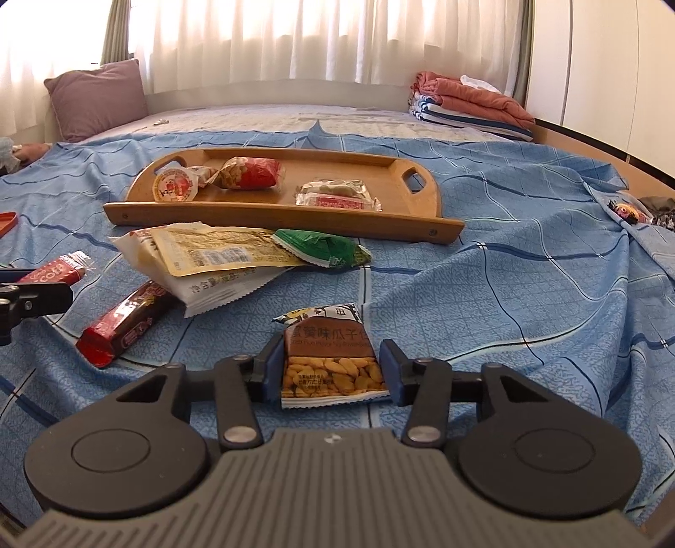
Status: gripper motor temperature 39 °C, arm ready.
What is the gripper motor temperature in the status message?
39 °C
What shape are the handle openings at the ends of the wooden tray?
The handle openings are rounded, elongated ovals.
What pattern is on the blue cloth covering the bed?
Crossing light and dark lines.
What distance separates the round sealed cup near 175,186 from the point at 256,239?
5.7in
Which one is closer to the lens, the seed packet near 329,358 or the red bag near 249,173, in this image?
The seed packet
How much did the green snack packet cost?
I can't tell from the photo.
